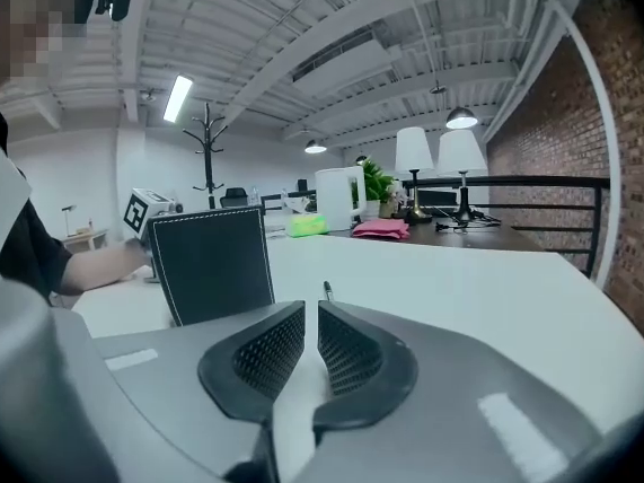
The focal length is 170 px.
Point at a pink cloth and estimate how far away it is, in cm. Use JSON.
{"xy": [380, 230], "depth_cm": 47.1}
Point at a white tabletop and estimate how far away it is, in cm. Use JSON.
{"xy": [456, 283], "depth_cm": 18.9}
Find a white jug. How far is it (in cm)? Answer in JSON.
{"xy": [337, 200], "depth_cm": 61.9}
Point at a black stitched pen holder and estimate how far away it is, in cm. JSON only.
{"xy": [213, 266], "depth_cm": 12.3}
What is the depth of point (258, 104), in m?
3.17
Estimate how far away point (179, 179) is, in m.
2.93
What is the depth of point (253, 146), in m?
3.91
